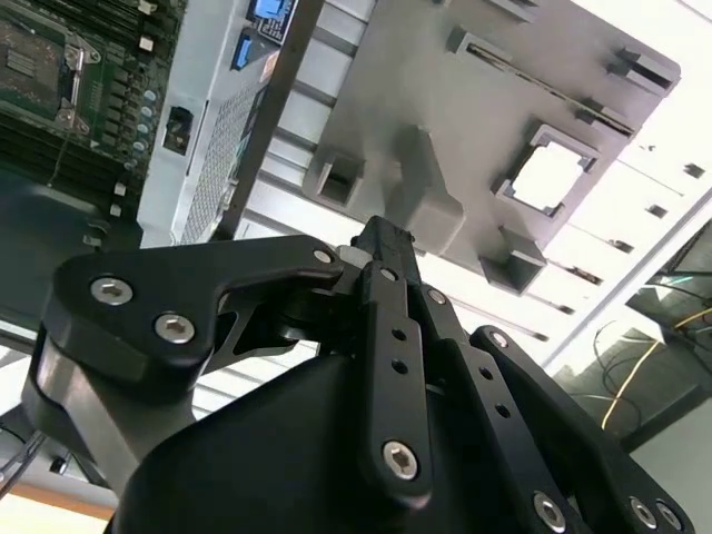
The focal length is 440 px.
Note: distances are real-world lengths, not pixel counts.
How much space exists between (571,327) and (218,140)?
0.381 m

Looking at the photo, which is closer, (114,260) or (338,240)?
(114,260)

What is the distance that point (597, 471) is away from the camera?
85mm

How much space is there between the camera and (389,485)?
0.058 metres

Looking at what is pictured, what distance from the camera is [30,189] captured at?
353 mm

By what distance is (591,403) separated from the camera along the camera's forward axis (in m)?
1.678

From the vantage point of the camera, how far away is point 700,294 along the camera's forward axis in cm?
139.1

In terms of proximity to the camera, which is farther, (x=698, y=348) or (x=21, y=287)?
(x=698, y=348)

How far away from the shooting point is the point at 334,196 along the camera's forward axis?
33.4 centimetres

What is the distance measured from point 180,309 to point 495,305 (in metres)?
0.395

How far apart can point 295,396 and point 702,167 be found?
0.416 m

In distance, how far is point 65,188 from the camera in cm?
36.2

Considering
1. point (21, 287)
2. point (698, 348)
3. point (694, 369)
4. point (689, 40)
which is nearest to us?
point (21, 287)

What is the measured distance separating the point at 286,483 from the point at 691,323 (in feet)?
5.900

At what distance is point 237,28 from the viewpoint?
6.73 inches

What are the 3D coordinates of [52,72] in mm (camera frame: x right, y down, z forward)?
(-217, -138, 313)

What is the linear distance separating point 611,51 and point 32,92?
418 millimetres

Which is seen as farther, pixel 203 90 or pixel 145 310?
pixel 203 90

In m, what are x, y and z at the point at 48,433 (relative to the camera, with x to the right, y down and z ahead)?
(-0.056, 0.031, 0.080)

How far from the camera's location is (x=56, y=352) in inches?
2.77

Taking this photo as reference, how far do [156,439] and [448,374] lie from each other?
60mm

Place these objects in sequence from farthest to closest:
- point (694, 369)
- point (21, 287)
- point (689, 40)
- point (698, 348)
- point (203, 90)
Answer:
point (698, 348) → point (694, 369) → point (689, 40) → point (21, 287) → point (203, 90)

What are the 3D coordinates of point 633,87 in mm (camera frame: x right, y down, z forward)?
(203, -129, 316)
